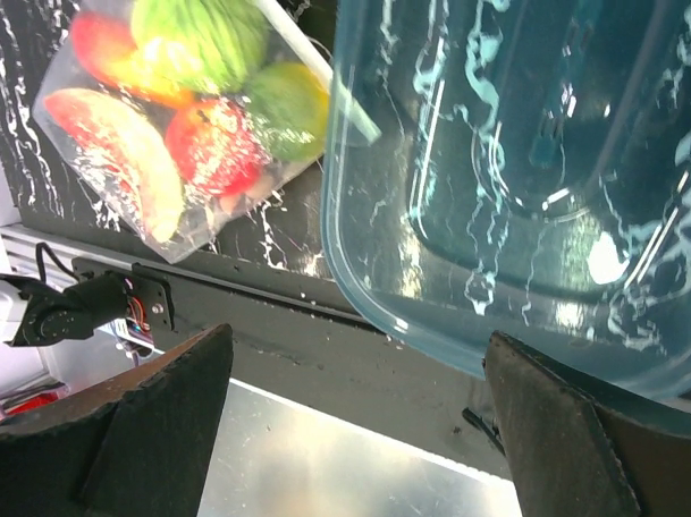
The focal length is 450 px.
The red fruit located at [219, 158] lies roughly 261 millimetres from the fingertips.
